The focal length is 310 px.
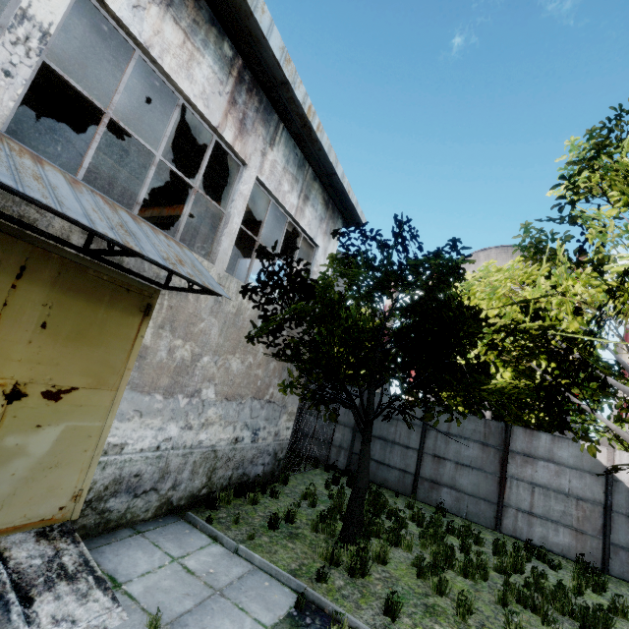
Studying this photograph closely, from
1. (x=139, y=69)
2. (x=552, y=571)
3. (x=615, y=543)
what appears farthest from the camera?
(x=615, y=543)

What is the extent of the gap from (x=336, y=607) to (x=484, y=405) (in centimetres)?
434

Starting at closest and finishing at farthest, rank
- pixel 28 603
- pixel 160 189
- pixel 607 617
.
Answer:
pixel 28 603 → pixel 607 617 → pixel 160 189

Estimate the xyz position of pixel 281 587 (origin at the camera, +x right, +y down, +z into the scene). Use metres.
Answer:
(-0.56, 4.64, 5.35)

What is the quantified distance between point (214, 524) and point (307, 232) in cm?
822

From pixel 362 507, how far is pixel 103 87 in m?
13.3

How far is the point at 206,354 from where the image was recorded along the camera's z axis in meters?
7.13

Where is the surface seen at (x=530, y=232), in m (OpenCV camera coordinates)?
(4.89, -1.86, 7.12)

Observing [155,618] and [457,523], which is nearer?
[155,618]

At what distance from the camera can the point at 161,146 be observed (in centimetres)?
581

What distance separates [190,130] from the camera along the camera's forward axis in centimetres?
988

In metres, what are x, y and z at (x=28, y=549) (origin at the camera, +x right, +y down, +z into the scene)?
(-3.90, 3.21, 4.29)

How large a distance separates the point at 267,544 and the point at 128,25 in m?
9.69

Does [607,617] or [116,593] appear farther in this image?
[607,617]

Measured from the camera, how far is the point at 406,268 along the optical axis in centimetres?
716

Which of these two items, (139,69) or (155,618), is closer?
(155,618)

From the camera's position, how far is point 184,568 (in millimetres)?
5199

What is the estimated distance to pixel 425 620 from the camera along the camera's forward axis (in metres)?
5.42

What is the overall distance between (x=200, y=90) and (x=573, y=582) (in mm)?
14271

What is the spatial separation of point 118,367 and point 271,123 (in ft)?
22.5

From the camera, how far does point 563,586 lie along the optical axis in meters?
7.16

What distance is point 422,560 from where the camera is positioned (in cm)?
675

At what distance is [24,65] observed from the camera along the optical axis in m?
3.97
